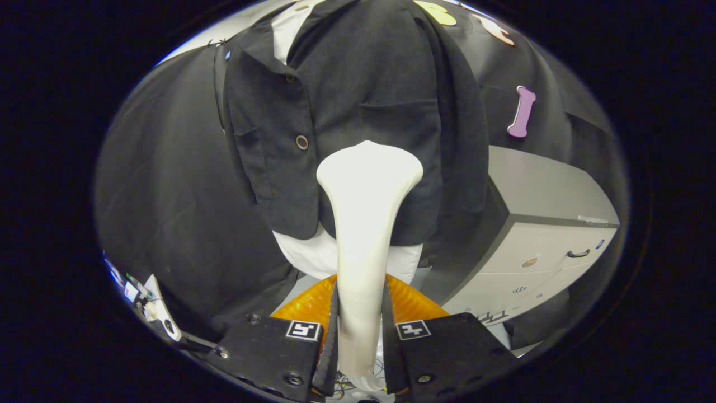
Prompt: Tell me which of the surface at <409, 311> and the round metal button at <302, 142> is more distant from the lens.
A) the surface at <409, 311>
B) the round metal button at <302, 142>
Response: B

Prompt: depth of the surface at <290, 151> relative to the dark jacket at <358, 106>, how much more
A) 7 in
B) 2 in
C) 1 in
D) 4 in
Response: B

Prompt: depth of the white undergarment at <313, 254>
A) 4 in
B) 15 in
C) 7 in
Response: B

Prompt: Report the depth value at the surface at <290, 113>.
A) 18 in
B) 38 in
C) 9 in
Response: C

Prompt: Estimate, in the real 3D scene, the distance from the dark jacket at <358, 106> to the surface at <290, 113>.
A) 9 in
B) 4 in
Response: B

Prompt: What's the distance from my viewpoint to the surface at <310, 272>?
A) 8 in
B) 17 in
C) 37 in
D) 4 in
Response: B

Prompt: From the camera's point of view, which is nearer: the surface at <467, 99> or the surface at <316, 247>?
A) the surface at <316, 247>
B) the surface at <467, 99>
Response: B

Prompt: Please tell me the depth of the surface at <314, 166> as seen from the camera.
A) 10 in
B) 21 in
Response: A

